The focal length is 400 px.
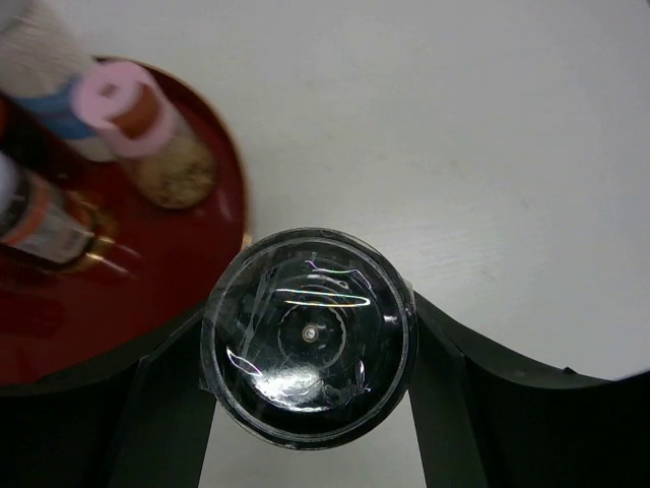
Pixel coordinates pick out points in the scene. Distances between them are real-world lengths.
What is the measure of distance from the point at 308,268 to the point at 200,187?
22.7cm

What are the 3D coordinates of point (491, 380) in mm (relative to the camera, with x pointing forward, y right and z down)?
(65, 27, 22)

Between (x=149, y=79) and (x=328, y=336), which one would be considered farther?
(x=149, y=79)

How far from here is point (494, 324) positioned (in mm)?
298

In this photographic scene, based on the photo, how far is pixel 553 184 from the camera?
1.076ft

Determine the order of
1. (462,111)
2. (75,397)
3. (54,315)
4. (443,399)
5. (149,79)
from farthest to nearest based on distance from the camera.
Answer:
1. (462,111)
2. (54,315)
3. (149,79)
4. (443,399)
5. (75,397)

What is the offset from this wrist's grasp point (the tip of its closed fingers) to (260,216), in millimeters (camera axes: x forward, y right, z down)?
(177, -49, -45)

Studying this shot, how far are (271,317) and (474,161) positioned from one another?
11.04 inches

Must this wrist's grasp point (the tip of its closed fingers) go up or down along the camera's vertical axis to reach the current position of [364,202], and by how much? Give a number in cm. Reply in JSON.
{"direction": "up", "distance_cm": 5.6}

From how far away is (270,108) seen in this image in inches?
13.93

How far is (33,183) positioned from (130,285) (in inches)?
3.75

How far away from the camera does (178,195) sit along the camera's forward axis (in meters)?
0.305

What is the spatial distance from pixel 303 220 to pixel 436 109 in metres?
0.154

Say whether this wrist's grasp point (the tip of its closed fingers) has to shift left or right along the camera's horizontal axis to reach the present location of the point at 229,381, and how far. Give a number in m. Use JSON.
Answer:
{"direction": "left", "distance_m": 0.021}

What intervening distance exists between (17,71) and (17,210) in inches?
3.25

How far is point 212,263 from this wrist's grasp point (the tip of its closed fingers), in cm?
18.2

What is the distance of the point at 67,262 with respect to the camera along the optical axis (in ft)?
1.003

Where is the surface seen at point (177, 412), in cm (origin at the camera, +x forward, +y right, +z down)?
(9.6, -3.6, 4.0)

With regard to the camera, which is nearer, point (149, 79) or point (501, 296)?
point (149, 79)

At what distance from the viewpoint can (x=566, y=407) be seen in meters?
0.045

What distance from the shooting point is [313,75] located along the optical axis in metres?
0.363

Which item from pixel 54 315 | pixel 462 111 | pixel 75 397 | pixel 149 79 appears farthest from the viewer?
pixel 462 111

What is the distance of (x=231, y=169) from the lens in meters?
0.330

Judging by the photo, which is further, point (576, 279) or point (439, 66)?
point (439, 66)

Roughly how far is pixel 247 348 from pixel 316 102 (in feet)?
0.959

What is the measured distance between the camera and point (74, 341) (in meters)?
0.295

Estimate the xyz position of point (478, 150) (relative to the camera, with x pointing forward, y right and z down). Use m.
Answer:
(0.338, 0.129, -0.082)
